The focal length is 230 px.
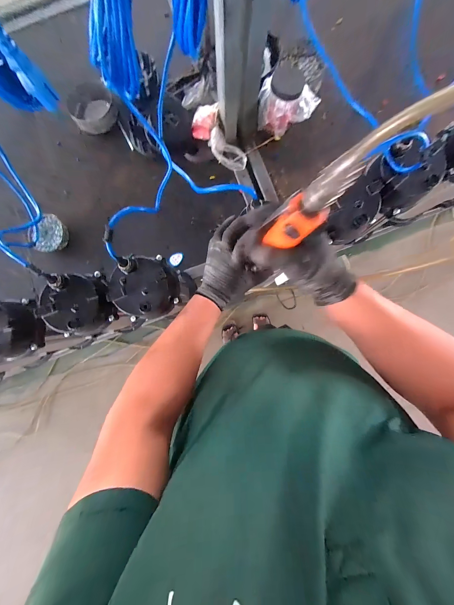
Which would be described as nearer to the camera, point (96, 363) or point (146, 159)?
point (146, 159)

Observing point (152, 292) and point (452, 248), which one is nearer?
point (152, 292)

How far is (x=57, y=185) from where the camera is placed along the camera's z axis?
0.683 meters

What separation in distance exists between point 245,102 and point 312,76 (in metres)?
0.294

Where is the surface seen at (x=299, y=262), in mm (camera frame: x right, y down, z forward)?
(87, -50, 277)

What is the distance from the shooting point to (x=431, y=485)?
0.184 metres

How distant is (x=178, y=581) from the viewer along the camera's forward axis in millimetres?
150

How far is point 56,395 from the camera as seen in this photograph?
54.71 inches

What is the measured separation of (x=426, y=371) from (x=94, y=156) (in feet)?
3.121

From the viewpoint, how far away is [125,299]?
1.388ft

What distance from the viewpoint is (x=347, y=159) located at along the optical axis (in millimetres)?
154

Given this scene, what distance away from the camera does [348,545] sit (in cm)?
15.3

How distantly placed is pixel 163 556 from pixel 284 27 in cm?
105.8

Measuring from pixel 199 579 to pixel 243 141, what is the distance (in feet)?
2.733

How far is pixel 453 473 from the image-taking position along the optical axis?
19.1 centimetres

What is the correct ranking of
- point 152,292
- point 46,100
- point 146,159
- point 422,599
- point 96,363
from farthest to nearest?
point 96,363 > point 146,159 > point 152,292 > point 46,100 > point 422,599

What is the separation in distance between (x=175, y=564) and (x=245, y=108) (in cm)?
79.4

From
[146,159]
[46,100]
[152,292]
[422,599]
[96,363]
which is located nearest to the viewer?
[422,599]

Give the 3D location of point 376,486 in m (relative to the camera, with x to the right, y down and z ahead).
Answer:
(0.119, 0.147, 0.186)

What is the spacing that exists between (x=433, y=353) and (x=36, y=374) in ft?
5.800

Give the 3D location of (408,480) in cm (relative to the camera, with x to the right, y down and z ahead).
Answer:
(14.9, 14.6, 19.1)

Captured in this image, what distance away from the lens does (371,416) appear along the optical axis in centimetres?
26.1

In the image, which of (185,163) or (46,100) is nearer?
(46,100)
